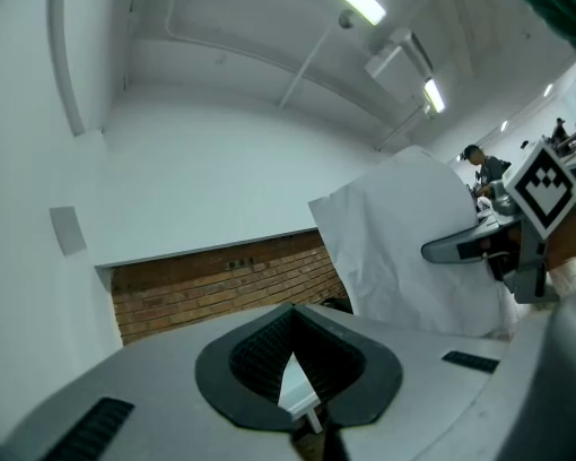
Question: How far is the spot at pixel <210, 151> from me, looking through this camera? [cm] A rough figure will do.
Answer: From the lens, the spot at pixel <210, 151> is about 111 centimetres away.

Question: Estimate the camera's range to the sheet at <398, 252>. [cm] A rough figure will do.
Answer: The sheet at <398, 252> appears at a camera distance of 21 centimetres.

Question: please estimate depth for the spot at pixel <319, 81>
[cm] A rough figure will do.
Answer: The z-distance from the camera to the spot at pixel <319, 81> is 165 centimetres.

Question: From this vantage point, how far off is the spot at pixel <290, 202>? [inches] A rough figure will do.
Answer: The estimated depth of the spot at pixel <290, 202> from the camera is 51 inches.

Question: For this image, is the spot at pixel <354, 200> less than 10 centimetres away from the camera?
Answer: no

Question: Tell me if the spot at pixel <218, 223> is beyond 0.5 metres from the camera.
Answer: yes

